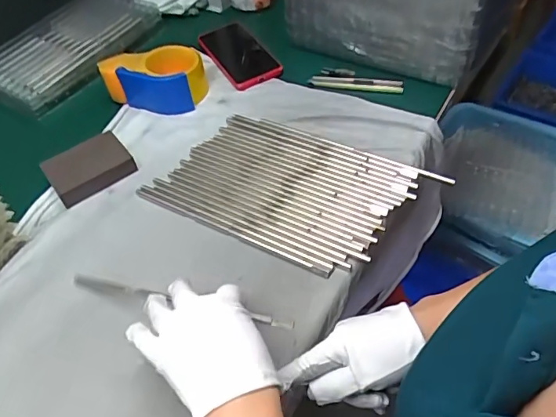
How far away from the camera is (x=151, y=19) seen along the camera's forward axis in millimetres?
759

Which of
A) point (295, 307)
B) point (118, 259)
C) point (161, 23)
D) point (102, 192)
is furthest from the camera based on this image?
point (161, 23)

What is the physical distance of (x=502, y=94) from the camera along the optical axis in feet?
4.38

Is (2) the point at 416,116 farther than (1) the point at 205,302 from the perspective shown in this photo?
Yes

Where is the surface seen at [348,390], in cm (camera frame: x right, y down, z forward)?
(5.6, 14.5, 38.1)

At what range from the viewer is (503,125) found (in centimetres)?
93.3

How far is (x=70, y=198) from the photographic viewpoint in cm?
56.4

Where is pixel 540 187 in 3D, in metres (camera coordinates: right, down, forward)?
(0.474, -0.037, 0.867)

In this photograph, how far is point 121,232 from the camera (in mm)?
533

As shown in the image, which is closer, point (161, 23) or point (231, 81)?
point (231, 81)

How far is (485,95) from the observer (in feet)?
4.36

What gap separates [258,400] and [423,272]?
64.0cm

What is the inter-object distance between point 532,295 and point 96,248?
431mm

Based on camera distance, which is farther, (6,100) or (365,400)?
(6,100)

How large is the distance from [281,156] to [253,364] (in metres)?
0.30

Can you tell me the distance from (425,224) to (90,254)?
41.0cm

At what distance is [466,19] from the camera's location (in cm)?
54.5

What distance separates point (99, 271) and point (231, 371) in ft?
0.75

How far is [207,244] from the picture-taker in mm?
515

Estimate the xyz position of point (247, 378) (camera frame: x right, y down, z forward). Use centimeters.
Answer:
(-2.1, 11.8, 33.2)

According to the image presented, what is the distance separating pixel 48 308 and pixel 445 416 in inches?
15.12

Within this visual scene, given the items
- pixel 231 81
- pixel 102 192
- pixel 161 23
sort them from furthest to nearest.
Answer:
pixel 161 23, pixel 231 81, pixel 102 192

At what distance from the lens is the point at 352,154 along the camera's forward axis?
0.56 metres
